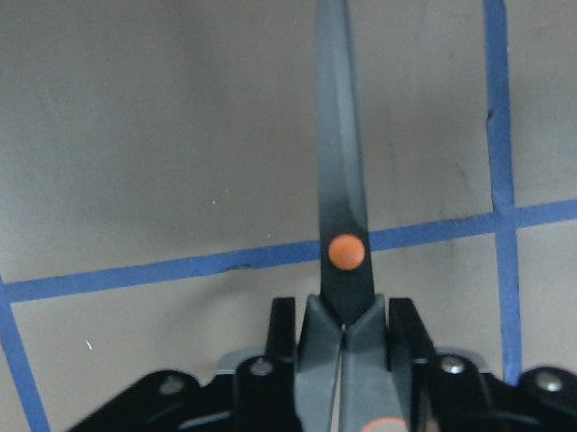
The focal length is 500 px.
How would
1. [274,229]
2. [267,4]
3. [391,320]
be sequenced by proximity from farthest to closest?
[274,229] → [267,4] → [391,320]

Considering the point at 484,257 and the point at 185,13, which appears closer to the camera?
the point at 185,13

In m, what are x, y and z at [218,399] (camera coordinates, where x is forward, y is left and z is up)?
(0.105, 0.015, -0.038)

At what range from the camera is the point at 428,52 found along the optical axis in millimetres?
216

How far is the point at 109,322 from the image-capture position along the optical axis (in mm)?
241

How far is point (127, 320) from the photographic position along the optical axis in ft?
0.791

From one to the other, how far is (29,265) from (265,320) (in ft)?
0.370

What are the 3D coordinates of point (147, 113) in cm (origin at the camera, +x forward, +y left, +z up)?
(22.0, 6.2, 4.5)

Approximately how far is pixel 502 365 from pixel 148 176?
197mm

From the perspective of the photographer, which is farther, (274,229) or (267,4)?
(274,229)

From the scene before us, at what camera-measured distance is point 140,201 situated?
228 mm

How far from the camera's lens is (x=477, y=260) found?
23.7 centimetres

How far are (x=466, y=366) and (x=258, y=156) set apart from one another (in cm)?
14.2

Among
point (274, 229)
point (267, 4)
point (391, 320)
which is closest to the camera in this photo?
point (391, 320)

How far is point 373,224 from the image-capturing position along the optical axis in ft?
0.761

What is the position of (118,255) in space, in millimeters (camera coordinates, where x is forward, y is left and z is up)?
(234, 79, -18)

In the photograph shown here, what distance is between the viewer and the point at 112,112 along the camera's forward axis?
0.721ft

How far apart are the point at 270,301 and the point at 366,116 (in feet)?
0.321

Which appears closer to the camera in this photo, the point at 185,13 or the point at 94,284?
the point at 185,13

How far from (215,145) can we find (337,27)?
96mm

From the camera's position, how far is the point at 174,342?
243 mm

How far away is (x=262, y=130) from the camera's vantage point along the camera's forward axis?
8.74 inches

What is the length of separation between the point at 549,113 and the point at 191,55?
0.534 feet
